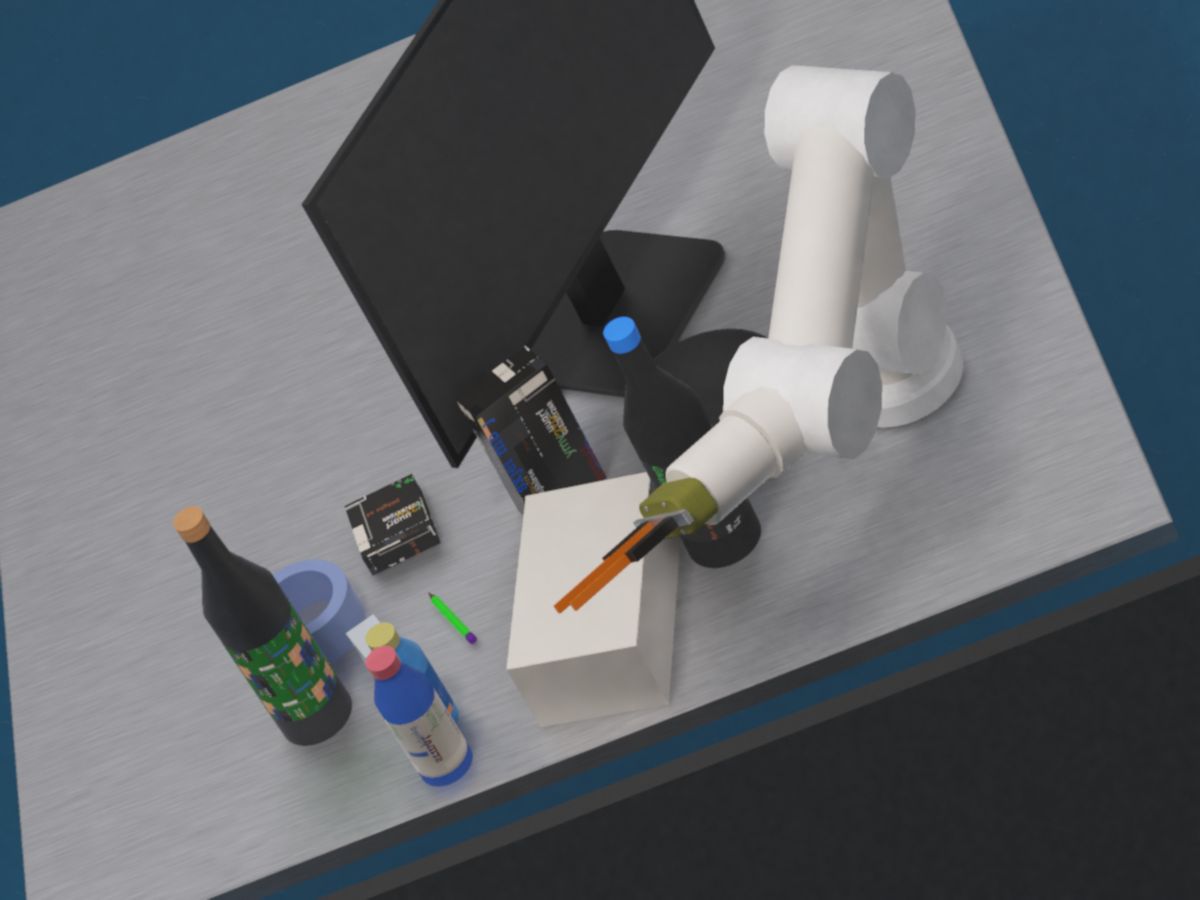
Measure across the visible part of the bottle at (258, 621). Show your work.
Real span ≈ 7.5 cm
Edge pixels: (223, 645), (289, 601)
Span in the image = √((289 - 223)² + (645 - 601)²) = 79 px
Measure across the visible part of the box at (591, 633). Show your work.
Real span ≈ 23.8 cm
Edge pixels: (585, 718), (602, 481)
Span in the image = √((602 - 585)² + (718 - 481)²) = 238 px
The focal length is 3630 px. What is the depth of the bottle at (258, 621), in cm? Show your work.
Depth = focal length · real span / span in the image = 3630 · 7.5 / 79 = 344.6 cm
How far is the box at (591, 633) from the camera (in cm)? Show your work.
Depth = focal length · real span / span in the image = 3630 · 23.8 / 238 = 363.0 cm
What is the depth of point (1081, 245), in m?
4.729
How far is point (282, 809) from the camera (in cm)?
351.0
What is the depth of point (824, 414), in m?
3.209
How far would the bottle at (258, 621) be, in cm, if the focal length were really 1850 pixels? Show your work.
Depth = focal length · real span / span in the image = 1850 · 7.5 / 79 = 175.6 cm
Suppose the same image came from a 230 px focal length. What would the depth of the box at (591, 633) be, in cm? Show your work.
Depth = focal length · real span / span in the image = 230 · 23.8 / 238 = 23.0 cm
